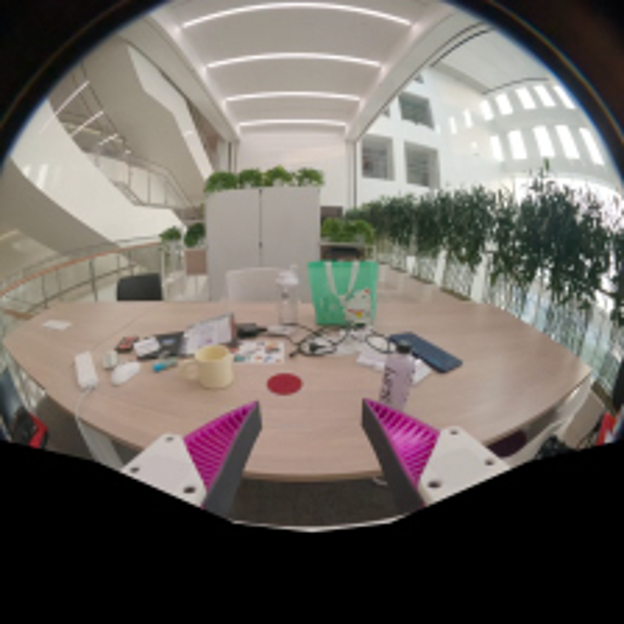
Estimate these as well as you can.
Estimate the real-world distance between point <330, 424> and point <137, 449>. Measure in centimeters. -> The distance is about 41.8 centimeters.
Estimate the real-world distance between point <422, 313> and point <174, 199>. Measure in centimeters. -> The distance is about 629.3 centimeters.
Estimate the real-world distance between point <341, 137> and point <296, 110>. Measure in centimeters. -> The distance is about 180.6 centimeters.
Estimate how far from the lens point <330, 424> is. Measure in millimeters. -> Its depth is about 461 millimeters.
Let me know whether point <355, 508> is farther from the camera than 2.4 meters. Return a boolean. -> false
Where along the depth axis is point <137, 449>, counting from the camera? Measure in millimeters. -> 328 millimeters.
